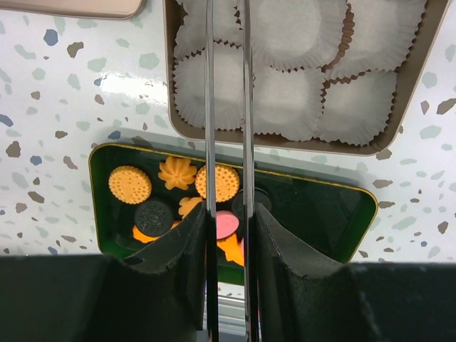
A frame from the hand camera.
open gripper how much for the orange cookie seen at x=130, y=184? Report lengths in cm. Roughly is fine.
5 centimetres
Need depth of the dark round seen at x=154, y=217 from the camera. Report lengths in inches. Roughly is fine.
13 inches
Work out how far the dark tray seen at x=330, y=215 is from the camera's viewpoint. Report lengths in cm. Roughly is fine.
33 centimetres
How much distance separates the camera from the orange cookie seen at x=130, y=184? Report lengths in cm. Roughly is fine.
31 centimetres
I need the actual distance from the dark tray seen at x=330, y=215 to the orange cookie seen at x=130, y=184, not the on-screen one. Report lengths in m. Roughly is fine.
0.23 metres
